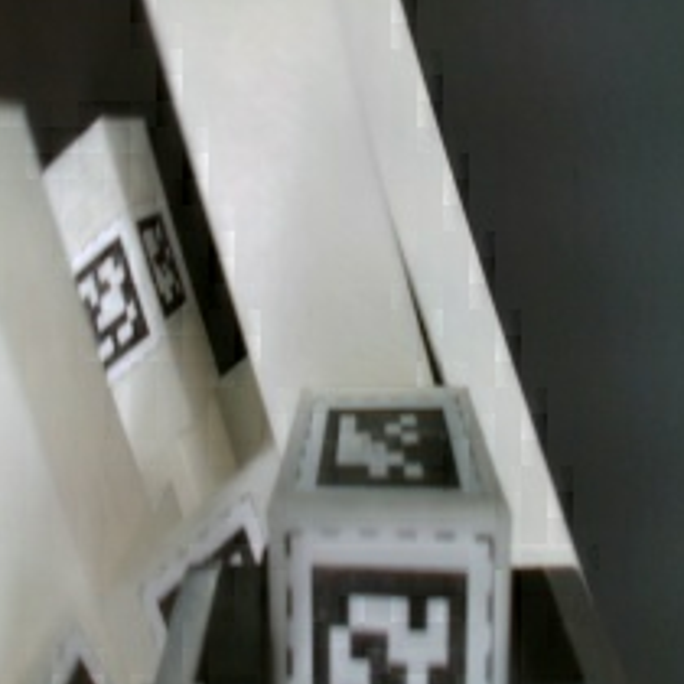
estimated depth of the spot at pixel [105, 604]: 4 inches.
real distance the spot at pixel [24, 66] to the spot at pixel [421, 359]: 7 inches.
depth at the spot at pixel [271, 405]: 4 inches.
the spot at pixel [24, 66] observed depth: 7 inches.
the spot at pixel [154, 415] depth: 6 inches.
